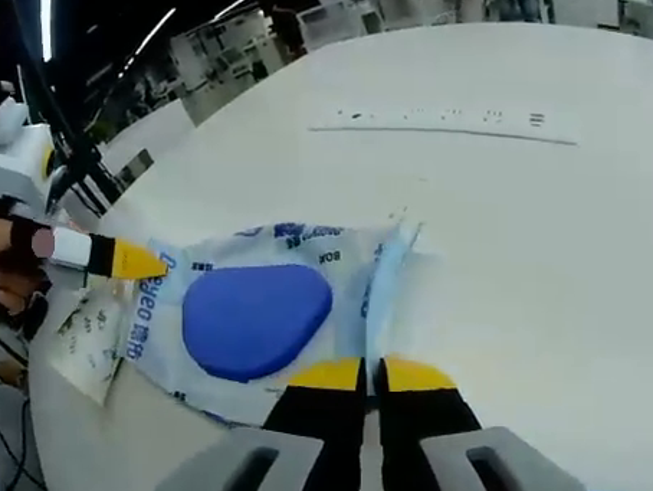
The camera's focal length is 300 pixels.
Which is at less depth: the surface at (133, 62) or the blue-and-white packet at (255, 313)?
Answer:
That would be the blue-and-white packet at (255, 313).
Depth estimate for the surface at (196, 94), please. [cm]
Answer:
Roughly 443.7 cm from the viewpoint.
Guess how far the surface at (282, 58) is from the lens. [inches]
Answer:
Depth: 135.0 in.
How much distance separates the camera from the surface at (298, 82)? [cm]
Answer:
That's 55.6 cm.
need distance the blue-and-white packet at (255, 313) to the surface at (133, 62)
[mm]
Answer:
Roughly 6112 mm in a straight line.
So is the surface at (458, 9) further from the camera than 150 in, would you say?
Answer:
Nope.
